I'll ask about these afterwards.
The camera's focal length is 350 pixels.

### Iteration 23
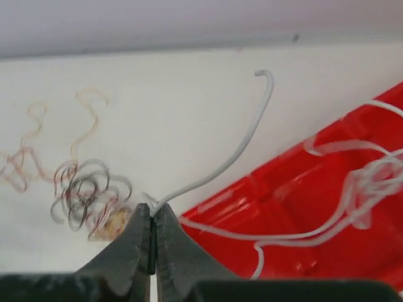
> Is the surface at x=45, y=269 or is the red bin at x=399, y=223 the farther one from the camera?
the surface at x=45, y=269
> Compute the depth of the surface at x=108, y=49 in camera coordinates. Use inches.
~26.4 inches

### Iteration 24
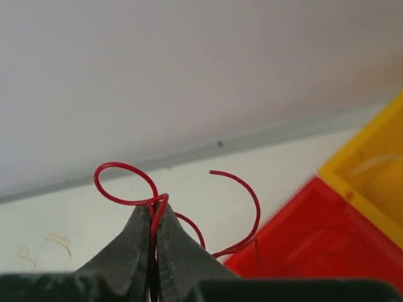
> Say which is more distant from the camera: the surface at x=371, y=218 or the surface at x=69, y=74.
the surface at x=69, y=74
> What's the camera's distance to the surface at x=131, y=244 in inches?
~3.7 inches

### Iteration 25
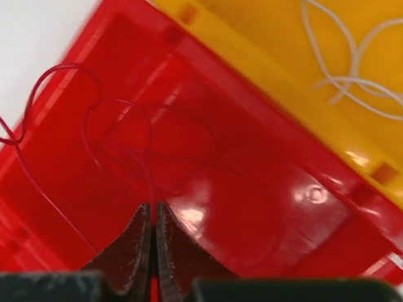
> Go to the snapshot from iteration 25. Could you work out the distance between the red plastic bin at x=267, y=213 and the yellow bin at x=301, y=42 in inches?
~3.7 inches

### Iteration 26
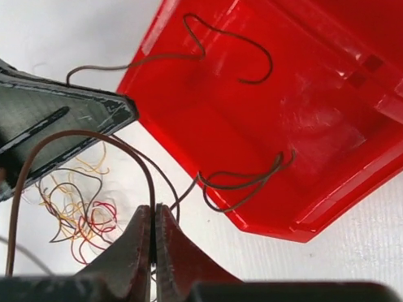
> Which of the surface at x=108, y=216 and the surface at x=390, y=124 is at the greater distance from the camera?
the surface at x=108, y=216
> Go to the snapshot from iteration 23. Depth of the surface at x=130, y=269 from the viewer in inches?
~3.0 inches
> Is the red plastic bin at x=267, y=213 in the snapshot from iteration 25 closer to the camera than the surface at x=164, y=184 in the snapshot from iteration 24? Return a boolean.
true
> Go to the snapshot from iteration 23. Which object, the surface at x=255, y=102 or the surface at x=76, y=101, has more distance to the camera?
the surface at x=76, y=101
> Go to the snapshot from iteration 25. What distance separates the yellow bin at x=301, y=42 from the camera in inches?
~7.7 inches
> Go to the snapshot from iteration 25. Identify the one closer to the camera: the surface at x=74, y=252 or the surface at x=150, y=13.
the surface at x=150, y=13
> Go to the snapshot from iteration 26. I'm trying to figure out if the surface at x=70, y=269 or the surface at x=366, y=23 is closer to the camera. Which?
the surface at x=366, y=23
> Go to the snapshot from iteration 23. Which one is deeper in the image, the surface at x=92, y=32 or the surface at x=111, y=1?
the surface at x=92, y=32
